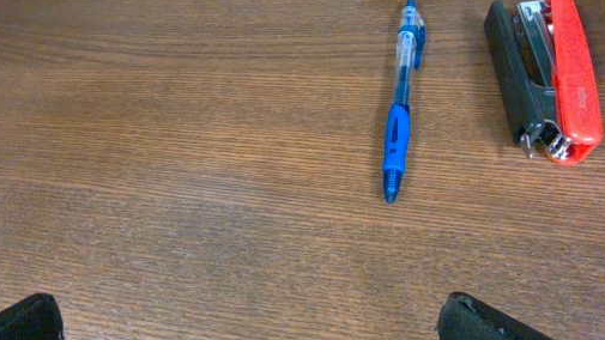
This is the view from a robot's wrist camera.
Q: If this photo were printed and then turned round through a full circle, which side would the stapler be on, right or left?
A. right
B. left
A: A
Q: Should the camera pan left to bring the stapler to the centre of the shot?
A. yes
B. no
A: B
